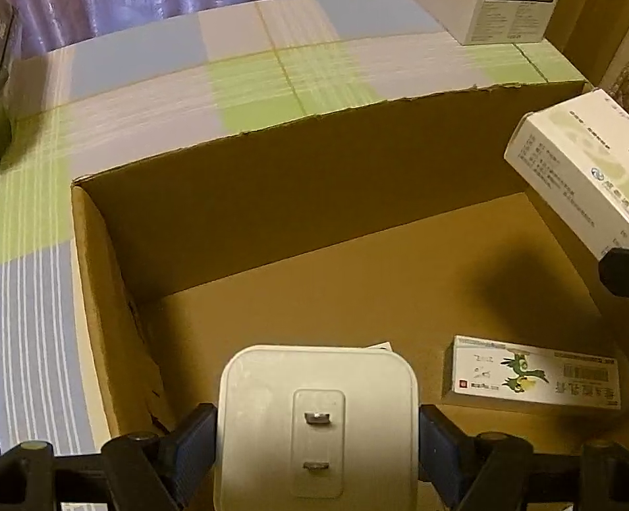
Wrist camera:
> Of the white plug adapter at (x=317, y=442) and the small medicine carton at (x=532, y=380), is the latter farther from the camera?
yes
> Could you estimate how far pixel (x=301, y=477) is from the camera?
11.7 centimetres
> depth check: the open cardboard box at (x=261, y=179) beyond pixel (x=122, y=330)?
yes
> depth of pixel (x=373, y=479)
11.7 centimetres
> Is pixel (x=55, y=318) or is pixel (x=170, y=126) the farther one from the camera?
pixel (x=170, y=126)
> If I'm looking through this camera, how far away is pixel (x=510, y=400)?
26.5 centimetres
